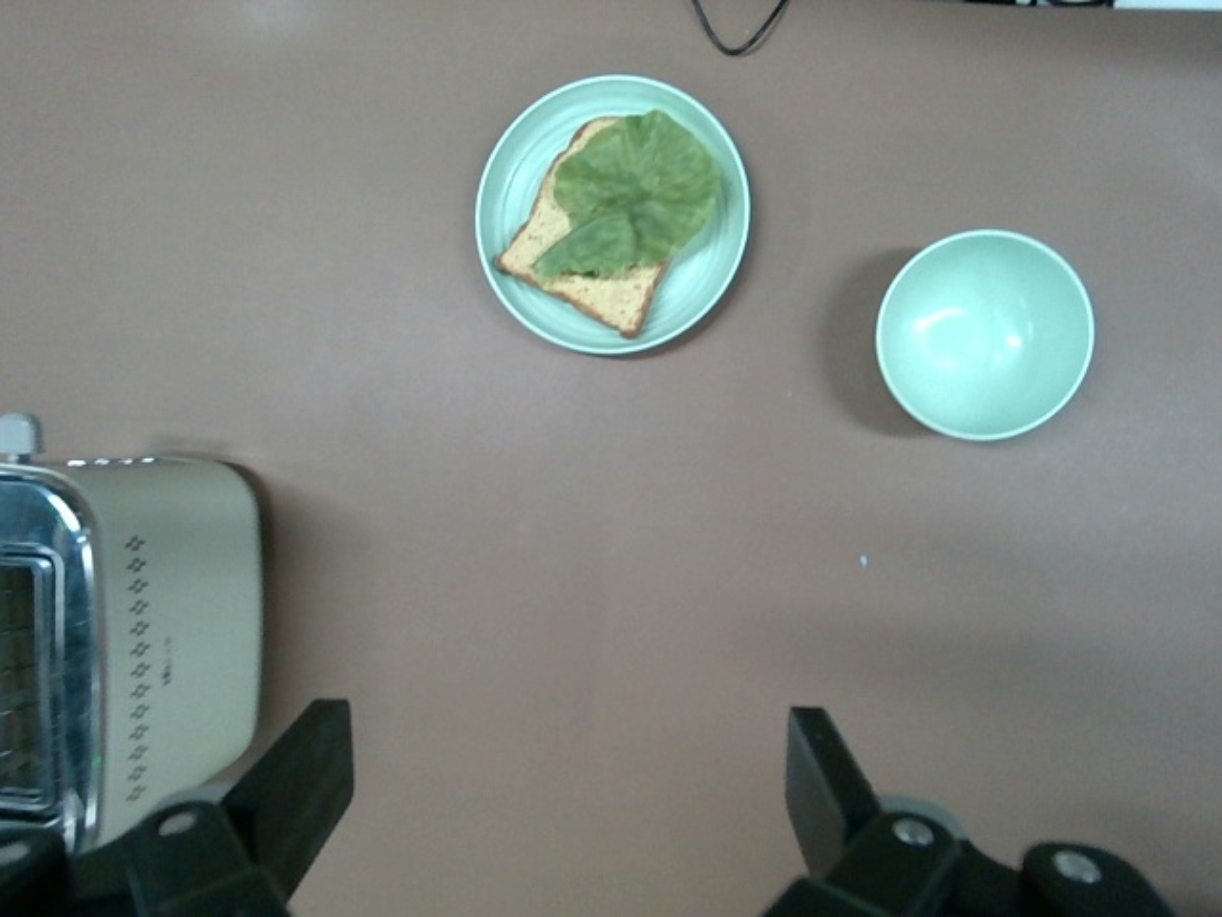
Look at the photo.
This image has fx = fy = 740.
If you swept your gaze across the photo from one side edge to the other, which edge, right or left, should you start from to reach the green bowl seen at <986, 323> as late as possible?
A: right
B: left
B
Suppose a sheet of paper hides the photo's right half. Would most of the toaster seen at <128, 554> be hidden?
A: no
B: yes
A
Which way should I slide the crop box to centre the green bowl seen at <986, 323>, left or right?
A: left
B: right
B
